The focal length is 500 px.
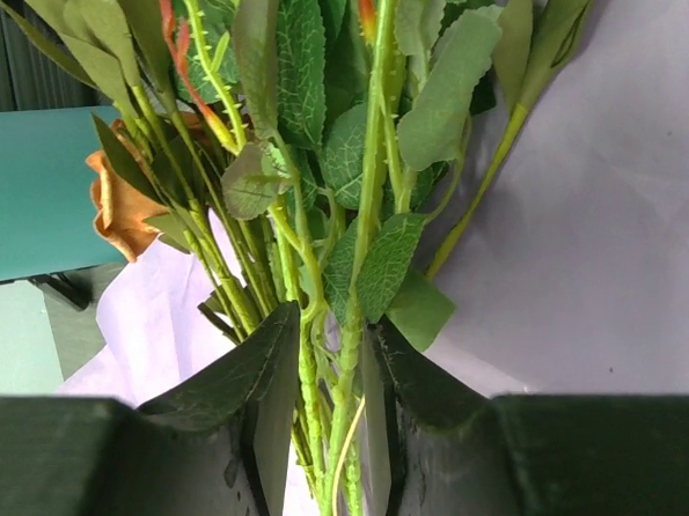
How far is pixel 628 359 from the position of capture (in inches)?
4.72

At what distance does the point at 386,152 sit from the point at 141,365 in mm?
264

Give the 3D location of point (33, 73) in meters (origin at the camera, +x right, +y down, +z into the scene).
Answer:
(-0.209, -0.124, 0.331)

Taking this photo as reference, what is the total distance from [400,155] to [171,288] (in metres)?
0.211

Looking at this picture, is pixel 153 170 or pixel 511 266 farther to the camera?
pixel 153 170

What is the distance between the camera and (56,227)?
26.5 cm

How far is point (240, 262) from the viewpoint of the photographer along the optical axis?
186 millimetres

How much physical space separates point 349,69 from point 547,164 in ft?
0.183

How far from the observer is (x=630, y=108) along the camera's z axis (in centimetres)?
11.3

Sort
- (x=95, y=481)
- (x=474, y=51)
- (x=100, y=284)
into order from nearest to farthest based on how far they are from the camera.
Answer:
1. (x=95, y=481)
2. (x=474, y=51)
3. (x=100, y=284)

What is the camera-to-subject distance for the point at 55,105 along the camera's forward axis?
1.118 ft

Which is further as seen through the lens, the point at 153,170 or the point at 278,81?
the point at 153,170

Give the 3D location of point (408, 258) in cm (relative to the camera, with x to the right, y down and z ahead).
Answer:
(1.7, 0.0, 13.2)

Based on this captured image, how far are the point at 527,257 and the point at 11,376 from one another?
29.99 inches

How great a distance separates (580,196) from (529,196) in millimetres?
13

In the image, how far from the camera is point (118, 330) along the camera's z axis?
32.7 centimetres

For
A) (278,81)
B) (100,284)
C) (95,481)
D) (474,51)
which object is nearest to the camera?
(95,481)

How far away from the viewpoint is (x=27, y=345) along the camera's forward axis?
2.277 ft

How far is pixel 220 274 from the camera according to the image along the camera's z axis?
18.6cm

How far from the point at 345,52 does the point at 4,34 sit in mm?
309

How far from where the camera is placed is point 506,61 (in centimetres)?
12.1

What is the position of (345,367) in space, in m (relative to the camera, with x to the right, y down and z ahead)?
(0.000, 0.036, 0.166)

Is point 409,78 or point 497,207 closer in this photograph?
point 409,78
